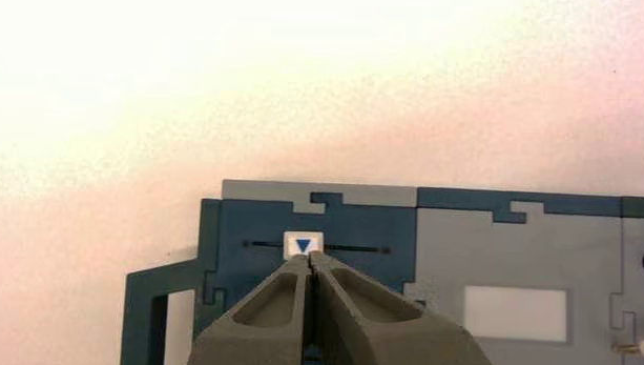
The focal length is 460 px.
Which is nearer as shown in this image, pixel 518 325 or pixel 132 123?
pixel 518 325

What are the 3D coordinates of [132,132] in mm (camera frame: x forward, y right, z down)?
(318, -136, -36)

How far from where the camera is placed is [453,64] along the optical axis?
0.33m

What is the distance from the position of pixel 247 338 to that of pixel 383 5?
30.3 centimetres

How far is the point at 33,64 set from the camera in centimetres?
32.1

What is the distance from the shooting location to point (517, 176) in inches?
12.77

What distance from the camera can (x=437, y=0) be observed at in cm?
33.7

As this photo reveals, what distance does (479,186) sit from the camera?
0.32 metres

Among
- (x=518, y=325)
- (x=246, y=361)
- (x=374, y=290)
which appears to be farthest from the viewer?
(x=518, y=325)

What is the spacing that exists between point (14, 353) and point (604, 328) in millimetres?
360

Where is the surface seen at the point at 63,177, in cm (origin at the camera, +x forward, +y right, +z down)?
(31.2, -18.7, -0.4)

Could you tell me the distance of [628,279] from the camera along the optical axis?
0.23 m

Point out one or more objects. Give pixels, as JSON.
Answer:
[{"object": "white slider cap", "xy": [303, 244]}]

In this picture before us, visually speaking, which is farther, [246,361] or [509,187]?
[509,187]

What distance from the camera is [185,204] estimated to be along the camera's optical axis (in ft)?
1.03

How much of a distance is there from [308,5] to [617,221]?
0.769ft

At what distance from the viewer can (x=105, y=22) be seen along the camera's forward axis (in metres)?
0.33

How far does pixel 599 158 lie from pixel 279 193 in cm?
23.3
